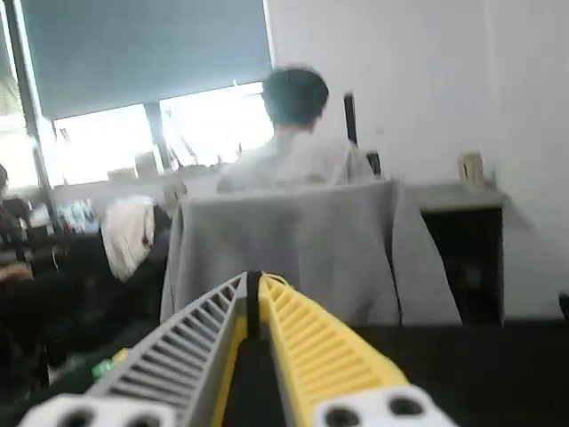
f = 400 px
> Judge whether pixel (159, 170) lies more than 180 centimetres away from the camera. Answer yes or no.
yes
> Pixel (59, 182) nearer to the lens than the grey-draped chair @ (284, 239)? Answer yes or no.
no
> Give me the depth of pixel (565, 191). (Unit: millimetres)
about 1483 millimetres
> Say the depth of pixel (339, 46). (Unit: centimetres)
about 207.2 centimetres
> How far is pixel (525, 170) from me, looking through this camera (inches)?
about 65.3 inches
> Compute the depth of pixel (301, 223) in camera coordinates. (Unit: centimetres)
about 66.2 centimetres
